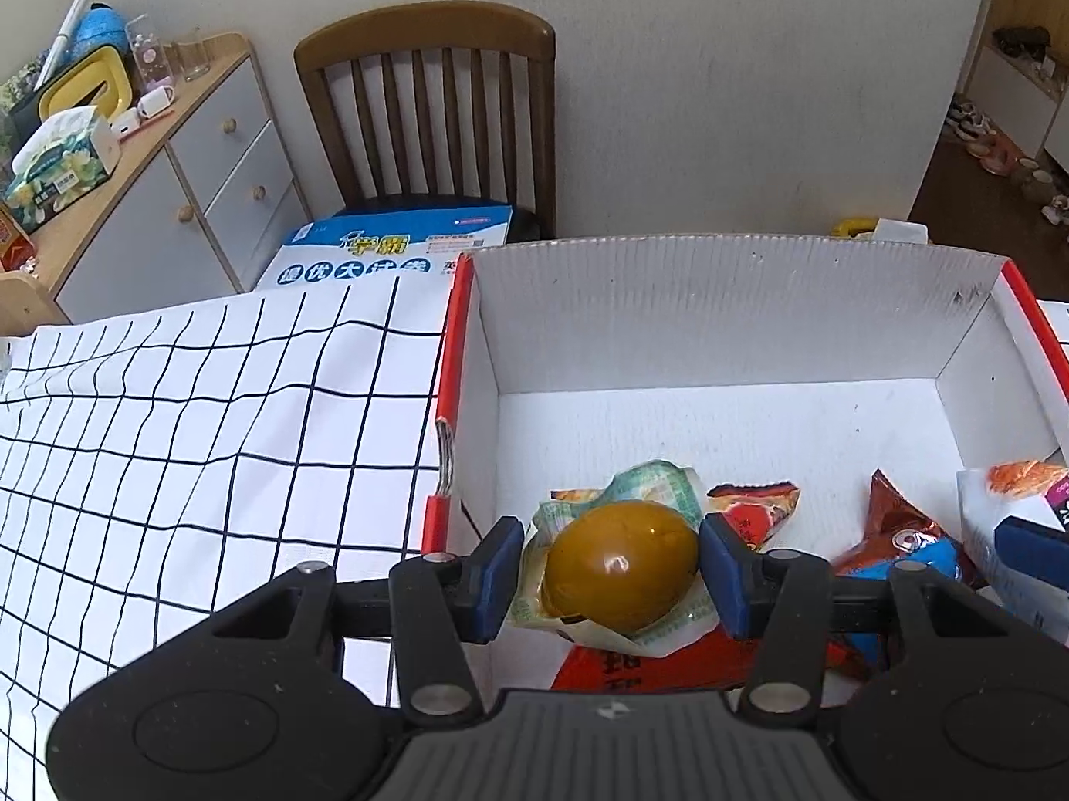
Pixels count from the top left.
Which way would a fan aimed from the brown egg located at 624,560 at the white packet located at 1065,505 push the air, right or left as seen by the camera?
Right.
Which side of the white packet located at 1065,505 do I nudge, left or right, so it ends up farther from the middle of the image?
Left.
